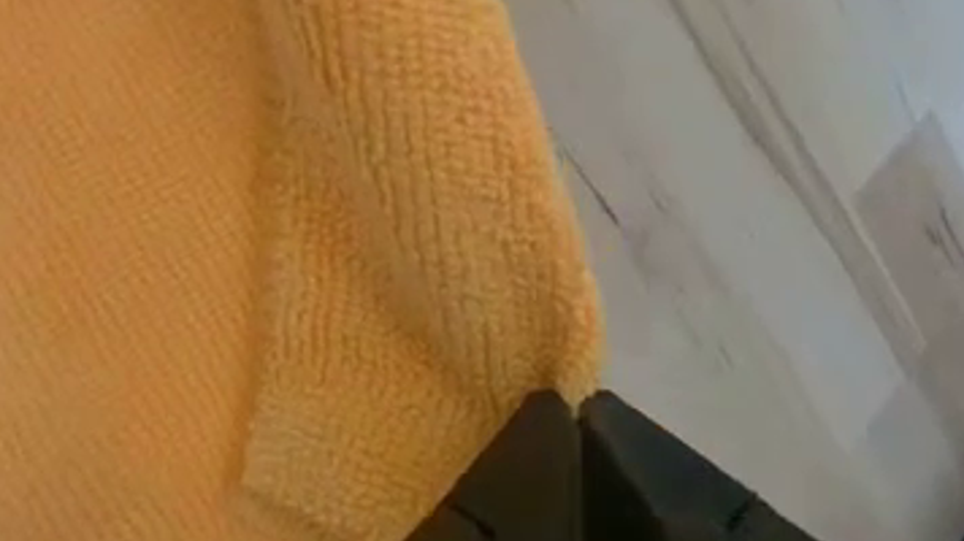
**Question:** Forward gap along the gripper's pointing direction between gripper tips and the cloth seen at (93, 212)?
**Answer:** About 3.9 cm

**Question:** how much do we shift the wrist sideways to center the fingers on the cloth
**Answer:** Left 7.3 cm

